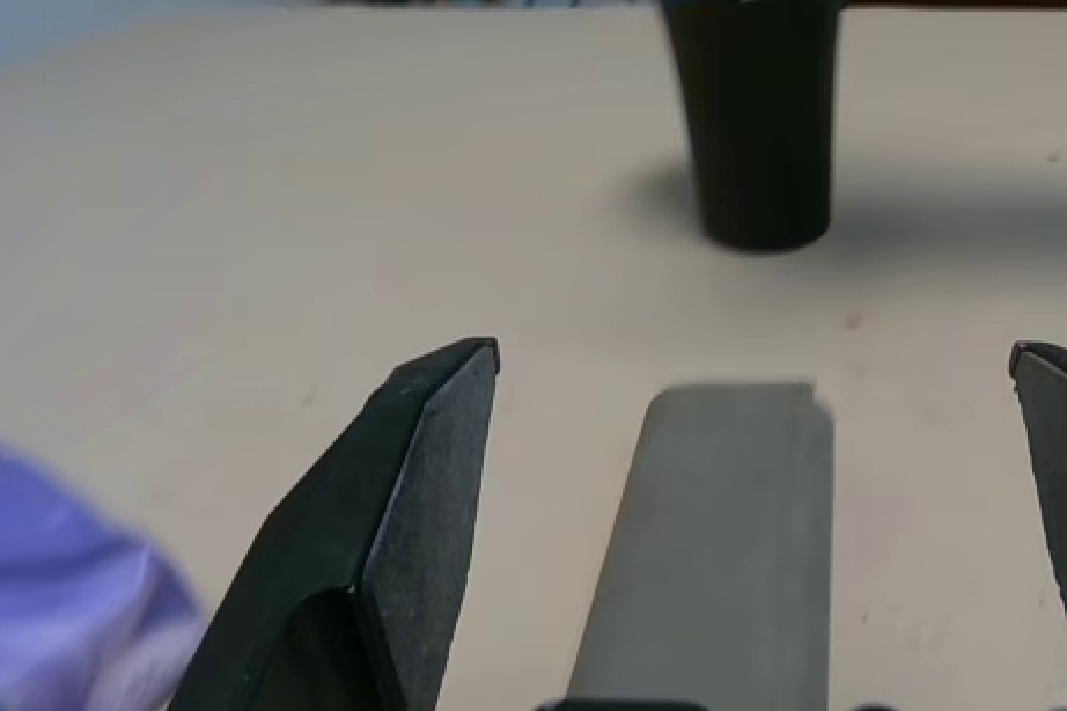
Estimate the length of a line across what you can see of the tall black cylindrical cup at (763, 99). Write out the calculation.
Real size ≈ 6.2 cm
Edges: (683, 99), (834, 99)
Size in pixels = 834 − 683 = 151 px
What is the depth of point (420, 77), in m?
0.676
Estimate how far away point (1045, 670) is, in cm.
21.5
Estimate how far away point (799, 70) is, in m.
0.351
